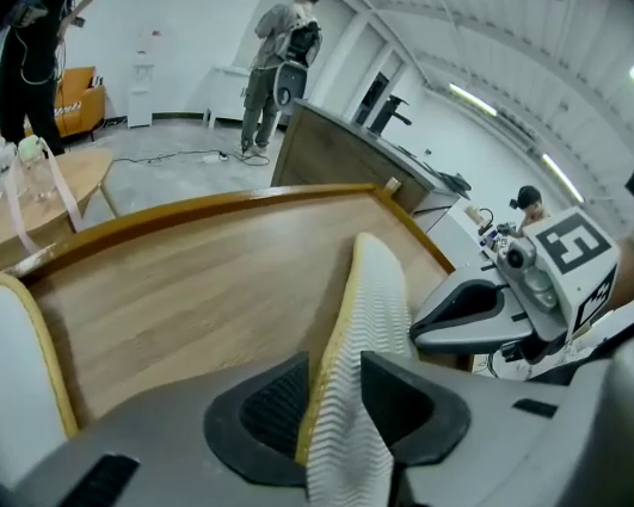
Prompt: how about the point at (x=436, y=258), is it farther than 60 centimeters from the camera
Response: No.

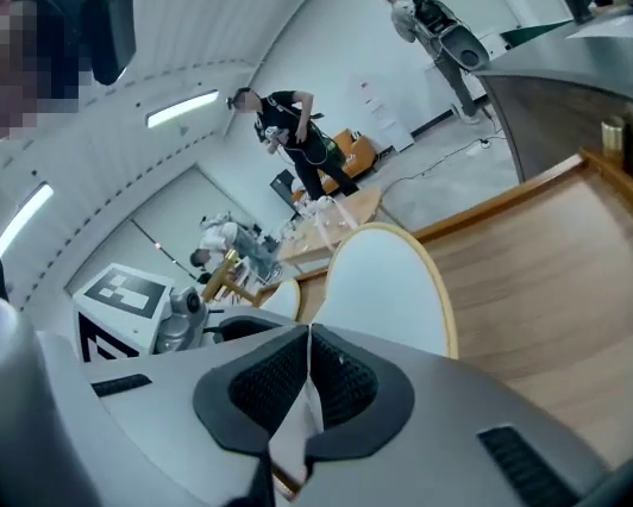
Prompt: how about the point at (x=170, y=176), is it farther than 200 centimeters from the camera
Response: Yes.

